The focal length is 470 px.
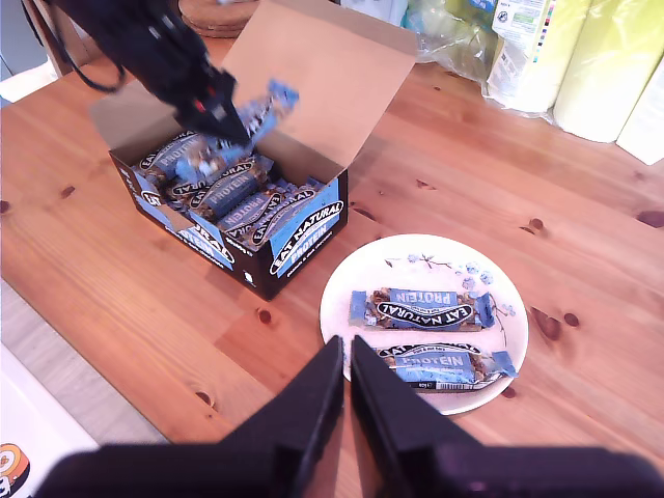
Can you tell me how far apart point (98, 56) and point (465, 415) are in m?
0.836

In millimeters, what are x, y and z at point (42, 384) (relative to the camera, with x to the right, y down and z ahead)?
(-279, 125, 442)

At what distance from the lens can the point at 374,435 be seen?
91 millimetres

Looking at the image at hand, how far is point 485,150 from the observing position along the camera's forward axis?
0.647m

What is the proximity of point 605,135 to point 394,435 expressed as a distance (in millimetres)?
690

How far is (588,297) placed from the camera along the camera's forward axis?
497 millimetres

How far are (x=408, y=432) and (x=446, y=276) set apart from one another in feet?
1.423

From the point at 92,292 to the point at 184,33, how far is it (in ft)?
0.971

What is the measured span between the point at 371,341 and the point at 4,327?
383mm

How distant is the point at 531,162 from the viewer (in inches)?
24.78

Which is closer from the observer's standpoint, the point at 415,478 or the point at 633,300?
the point at 415,478

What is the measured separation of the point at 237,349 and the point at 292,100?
10.22 inches

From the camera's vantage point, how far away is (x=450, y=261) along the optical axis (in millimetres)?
504

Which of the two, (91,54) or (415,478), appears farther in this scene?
(91,54)

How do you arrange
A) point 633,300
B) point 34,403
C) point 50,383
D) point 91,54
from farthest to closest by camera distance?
point 91,54 > point 633,300 > point 50,383 > point 34,403

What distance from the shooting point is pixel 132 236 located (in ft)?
1.853

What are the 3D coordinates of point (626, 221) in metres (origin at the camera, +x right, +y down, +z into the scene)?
(0.341, -0.035, 0.560)

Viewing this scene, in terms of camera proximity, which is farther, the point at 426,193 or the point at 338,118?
the point at 426,193

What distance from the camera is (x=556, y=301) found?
49.4 centimetres

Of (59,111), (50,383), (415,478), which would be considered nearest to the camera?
(415,478)

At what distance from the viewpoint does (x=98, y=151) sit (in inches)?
26.13

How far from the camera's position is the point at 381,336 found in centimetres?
46.3

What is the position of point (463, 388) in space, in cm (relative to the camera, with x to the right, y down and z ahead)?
(10.8, 11.9, 40.9)
